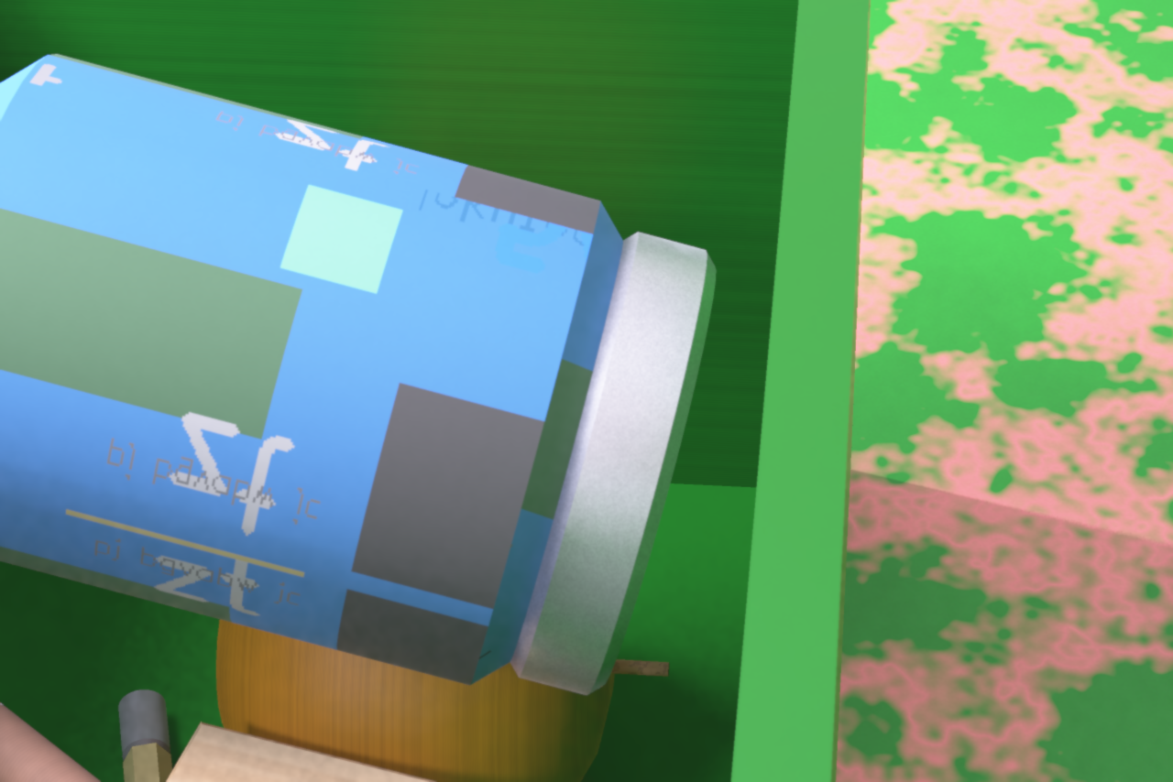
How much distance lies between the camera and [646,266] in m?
0.396

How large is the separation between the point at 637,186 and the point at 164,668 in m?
0.136

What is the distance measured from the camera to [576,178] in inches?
20.44

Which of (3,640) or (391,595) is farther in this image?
(3,640)

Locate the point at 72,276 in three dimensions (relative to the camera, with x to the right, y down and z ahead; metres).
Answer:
(-0.073, -0.016, 0.375)

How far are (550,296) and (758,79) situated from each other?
0.428 ft

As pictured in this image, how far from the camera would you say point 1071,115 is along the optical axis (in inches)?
26.57

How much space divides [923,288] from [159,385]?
0.285 m

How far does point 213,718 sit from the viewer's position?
521 millimetres

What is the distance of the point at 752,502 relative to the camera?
22.20 inches

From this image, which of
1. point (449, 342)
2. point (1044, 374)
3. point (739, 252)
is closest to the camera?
point (449, 342)

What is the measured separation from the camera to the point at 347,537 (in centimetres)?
38.1

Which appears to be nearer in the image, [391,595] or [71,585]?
[391,595]

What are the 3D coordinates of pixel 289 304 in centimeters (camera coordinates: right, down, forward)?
(-4.2, -1.2, 37.7)

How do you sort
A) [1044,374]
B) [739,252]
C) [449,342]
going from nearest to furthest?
[449,342], [739,252], [1044,374]

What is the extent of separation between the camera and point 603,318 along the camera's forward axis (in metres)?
0.388

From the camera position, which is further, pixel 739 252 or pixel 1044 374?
pixel 1044 374

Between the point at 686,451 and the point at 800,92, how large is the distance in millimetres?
187

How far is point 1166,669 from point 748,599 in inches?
9.57

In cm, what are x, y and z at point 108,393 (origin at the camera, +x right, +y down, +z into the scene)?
(-6.8, 0.0, 37.6)

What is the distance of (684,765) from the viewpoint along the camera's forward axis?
50.8 cm

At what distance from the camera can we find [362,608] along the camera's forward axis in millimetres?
390

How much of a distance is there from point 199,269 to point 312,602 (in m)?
0.053
